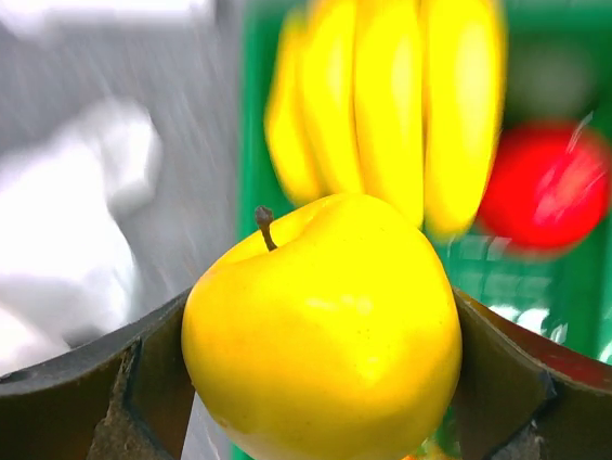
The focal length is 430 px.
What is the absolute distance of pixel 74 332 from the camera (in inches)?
13.92

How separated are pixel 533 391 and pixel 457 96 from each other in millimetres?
178

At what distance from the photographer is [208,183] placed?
1.213ft

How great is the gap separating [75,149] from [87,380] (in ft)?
1.075

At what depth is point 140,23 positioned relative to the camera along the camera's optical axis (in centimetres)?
38.0

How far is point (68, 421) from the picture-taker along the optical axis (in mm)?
70

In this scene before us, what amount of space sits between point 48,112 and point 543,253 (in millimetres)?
436

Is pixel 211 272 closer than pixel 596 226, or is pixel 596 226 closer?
pixel 211 272

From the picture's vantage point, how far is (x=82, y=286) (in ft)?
1.108

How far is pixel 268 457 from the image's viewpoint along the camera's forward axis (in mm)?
104

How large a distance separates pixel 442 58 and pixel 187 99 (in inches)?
9.11

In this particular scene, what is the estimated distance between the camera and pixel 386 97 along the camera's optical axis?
226 mm

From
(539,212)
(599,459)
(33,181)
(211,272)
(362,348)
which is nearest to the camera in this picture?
(599,459)

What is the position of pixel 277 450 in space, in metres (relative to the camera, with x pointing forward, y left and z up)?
(0.100, 0.007, -0.053)

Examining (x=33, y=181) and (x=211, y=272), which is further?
(x=33, y=181)

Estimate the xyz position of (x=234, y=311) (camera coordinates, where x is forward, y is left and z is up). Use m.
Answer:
(0.098, 0.016, -0.019)

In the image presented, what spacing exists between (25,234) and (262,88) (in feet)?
0.756

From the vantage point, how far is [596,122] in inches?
10.12

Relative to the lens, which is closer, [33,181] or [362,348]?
[362,348]

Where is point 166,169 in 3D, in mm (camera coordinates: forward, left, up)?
(380, 122, 52)

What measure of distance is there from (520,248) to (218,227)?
0.779 feet

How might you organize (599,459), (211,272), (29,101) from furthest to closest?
1. (29,101)
2. (211,272)
3. (599,459)

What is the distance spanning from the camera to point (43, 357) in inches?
12.66
